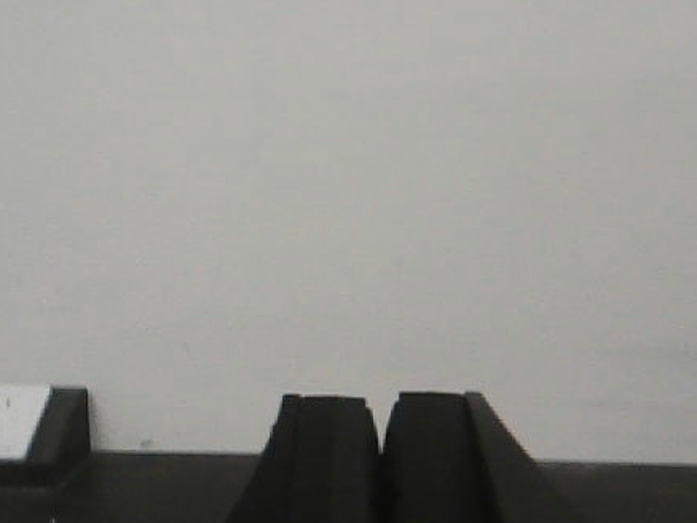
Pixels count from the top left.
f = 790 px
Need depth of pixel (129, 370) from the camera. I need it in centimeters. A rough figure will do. I'd estimate 85 centimeters.
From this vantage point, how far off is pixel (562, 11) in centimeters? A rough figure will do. Its depth is about 77 centimeters.
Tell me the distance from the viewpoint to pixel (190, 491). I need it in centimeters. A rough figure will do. That's 76 centimeters.
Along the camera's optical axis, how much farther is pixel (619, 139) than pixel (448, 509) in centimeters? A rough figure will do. Roughly 70 centimeters.
